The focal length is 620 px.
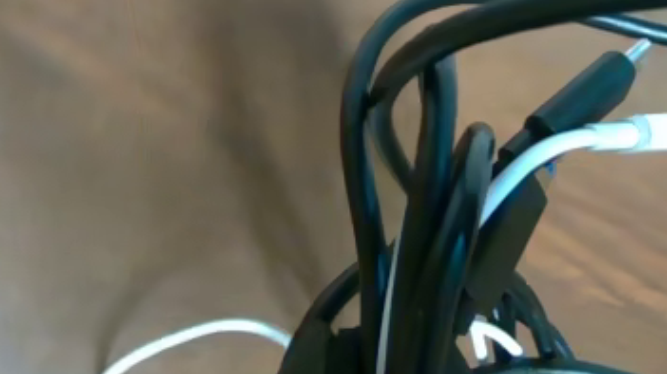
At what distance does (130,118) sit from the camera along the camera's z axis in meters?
0.28

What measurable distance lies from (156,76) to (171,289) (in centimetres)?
9.8

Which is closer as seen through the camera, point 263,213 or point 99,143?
point 99,143

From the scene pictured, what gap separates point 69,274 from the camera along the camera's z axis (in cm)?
26.4

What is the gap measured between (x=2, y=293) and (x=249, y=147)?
0.390ft

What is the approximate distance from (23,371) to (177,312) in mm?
61

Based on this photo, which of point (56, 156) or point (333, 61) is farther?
point (333, 61)

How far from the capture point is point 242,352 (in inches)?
11.31

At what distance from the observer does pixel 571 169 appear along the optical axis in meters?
0.39

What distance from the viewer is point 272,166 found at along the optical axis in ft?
1.01

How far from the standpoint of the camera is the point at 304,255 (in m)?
0.31

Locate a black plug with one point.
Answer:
(593, 90)

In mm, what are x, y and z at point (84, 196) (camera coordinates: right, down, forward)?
(-105, 4, 271)

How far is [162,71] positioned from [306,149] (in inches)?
3.11

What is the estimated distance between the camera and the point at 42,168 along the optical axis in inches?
10.47

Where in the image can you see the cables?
(432, 217)

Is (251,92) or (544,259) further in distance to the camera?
(544,259)

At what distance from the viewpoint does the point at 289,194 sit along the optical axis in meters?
0.31

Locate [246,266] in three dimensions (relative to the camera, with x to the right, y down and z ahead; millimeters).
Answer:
(-40, 37, 294)
